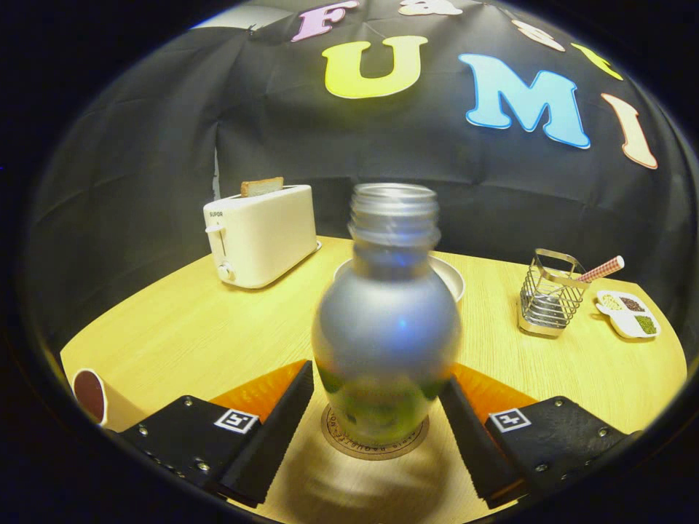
Checking: how far is the white toaster seen at [260, 236] from my camera right now? Tell me briefly. Roughly 35.7 centimetres from the viewpoint.
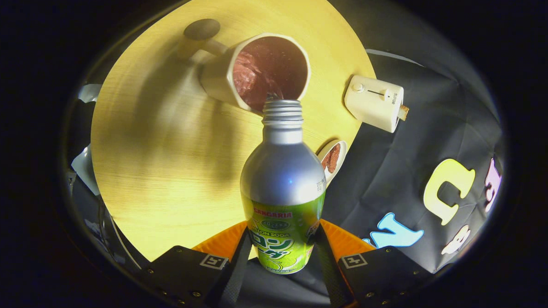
Checking: how far is the silver-and-green metal bottle seen at [282, 184] from my camera right now? Tell me briefly. Roughly 8.4 centimetres from the viewpoint.
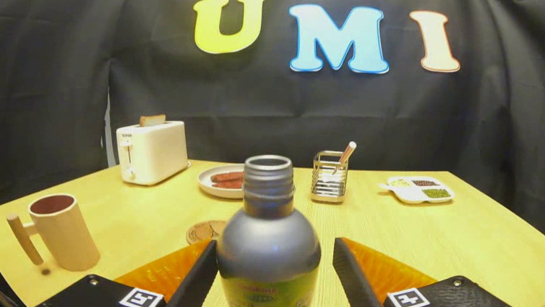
Checking: how far is the grey bottle seen at [268, 249] from my camera right now? Tell me briefly. Roughly 10.7 centimetres from the viewpoint.
